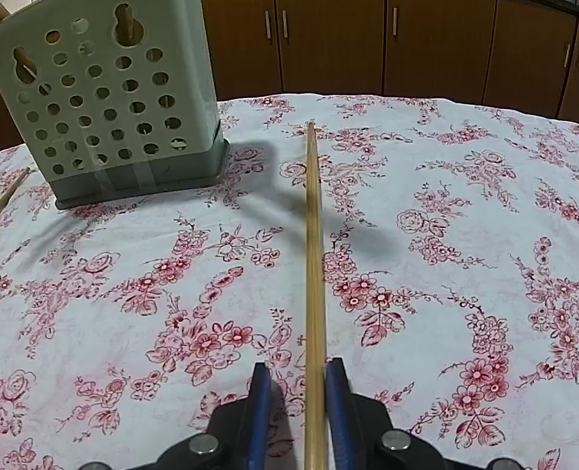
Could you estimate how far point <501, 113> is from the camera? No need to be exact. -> The photo places point <501, 113> at a depth of 305 mm.
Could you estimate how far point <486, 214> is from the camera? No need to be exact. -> The photo places point <486, 214> at a depth of 191 mm.
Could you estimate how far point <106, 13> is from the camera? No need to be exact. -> The photo places point <106, 13> at a depth of 144 mm.
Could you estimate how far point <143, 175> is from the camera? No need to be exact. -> The photo places point <143, 175> at a depth of 219 mm.
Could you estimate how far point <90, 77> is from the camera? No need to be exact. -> The photo places point <90, 77> at a depth of 169 mm.
